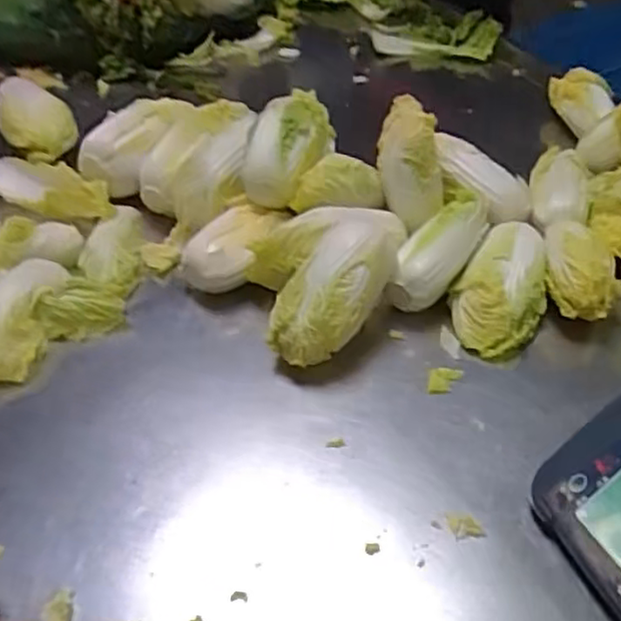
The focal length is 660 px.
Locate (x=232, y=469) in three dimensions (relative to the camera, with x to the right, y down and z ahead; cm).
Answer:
(-6.9, 15.3, 63.6)

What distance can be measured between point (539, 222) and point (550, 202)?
0.149 ft

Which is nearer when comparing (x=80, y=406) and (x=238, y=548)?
(x=238, y=548)

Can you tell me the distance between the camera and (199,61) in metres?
1.26

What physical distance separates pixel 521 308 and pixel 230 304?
0.34 m

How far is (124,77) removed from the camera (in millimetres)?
1218

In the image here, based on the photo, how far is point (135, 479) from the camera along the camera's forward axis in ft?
2.07

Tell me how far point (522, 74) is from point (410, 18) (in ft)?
0.98

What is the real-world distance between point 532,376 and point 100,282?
493mm

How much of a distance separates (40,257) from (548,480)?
2.021 ft

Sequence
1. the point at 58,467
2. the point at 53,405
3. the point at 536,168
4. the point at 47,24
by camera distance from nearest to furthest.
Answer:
the point at 58,467 < the point at 53,405 < the point at 536,168 < the point at 47,24

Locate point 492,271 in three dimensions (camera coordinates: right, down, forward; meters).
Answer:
(0.213, -0.044, 0.752)

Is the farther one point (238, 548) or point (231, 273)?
point (231, 273)

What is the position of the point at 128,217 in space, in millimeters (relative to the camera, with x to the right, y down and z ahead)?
(-217, -108, 920)

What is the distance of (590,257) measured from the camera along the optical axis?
733mm

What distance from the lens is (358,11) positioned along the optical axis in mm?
1416

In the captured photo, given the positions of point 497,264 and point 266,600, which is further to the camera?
point 497,264

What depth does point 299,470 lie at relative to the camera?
62.9cm

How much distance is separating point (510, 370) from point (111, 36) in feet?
2.80

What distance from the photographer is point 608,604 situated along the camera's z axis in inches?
18.85

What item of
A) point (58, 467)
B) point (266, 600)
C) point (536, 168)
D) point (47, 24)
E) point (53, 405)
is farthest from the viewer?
point (47, 24)

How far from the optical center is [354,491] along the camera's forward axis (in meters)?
0.60

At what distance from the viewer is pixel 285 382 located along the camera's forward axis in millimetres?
713
